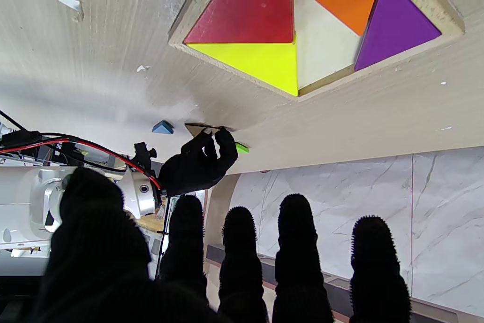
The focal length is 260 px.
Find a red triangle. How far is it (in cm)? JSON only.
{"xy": [237, 21], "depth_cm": 18.7}
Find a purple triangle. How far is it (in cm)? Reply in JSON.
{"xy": [401, 28], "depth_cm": 17.3}
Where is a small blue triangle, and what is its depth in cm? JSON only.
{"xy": [162, 128], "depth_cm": 50.3}
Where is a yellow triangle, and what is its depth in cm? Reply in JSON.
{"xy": [266, 60], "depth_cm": 22.9}
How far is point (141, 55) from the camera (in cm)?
27.2
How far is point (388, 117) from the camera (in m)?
0.336
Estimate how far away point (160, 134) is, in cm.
56.7
